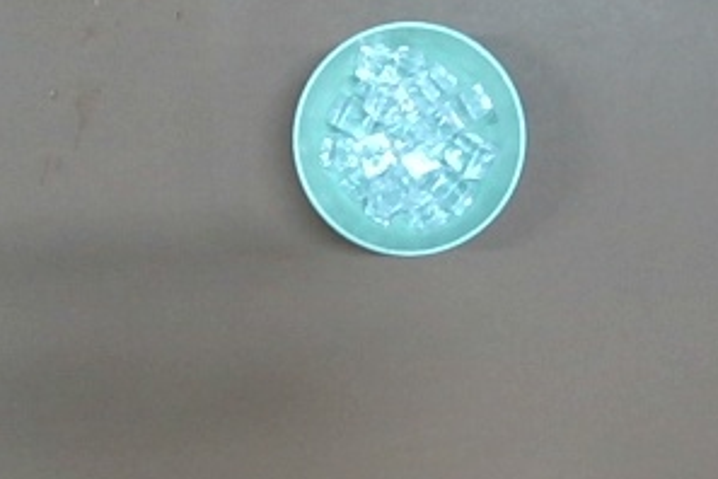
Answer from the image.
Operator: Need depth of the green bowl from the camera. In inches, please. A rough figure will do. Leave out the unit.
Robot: 22
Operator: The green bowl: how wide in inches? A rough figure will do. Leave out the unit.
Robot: 5
